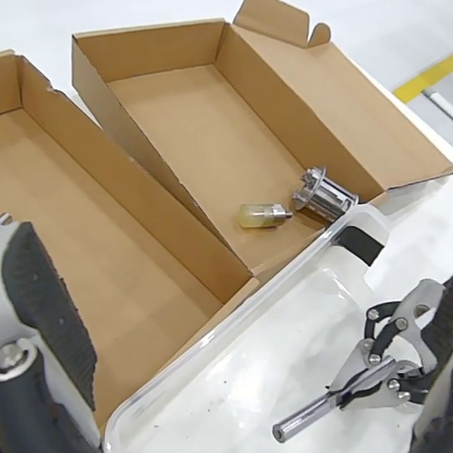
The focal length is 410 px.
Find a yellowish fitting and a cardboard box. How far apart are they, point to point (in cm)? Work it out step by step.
Yellowish fitting: at (251, 213), depth ~ 42.5 cm
Cardboard box: at (220, 107), depth ~ 53.0 cm
Gap in the image plane ~ 15.0 cm
Depth gap = 53.0 - 42.5 = 10.5 cm
Total distance = sqrt(gap in the image plane**2 + depth gap**2) = sqrt(15.0**2 + 10.5**2) = 18.3 cm
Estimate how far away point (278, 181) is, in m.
0.495
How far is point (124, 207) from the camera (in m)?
0.396
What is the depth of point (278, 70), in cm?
51.3
